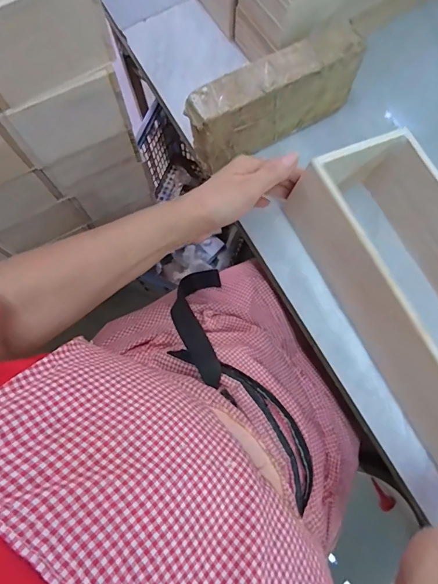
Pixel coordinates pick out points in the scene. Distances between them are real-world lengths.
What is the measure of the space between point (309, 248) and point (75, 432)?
36.7 centimetres

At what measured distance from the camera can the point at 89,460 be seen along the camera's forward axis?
17.5 cm

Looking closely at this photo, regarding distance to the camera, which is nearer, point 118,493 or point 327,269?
point 118,493

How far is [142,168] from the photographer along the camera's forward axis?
0.575m

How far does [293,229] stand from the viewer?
0.476 metres

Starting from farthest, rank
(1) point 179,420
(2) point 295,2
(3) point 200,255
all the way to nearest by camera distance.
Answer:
1. (3) point 200,255
2. (2) point 295,2
3. (1) point 179,420

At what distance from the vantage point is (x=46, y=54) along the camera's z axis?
1.134 ft

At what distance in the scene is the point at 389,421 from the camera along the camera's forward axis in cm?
42.1

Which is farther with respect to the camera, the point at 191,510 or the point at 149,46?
the point at 149,46

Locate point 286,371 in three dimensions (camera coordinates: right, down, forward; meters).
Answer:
(0.086, 0.102, 0.485)

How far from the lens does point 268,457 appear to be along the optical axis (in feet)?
1.000

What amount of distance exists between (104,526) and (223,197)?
276mm

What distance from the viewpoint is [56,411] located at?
0.613ft

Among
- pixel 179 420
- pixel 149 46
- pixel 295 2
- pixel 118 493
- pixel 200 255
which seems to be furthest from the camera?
pixel 200 255

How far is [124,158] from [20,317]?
30.6 cm

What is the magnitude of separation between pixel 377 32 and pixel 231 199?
0.398 metres

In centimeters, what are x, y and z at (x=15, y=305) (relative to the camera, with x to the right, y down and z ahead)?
(-16.4, 1.1, 30.8)

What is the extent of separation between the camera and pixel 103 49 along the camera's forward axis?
371mm

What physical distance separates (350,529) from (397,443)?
1.429 feet

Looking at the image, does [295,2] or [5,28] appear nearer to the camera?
[5,28]

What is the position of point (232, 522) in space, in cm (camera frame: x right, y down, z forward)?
(0.7, 11.9, 19.6)

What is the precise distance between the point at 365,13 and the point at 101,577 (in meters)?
0.626

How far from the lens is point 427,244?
0.450m
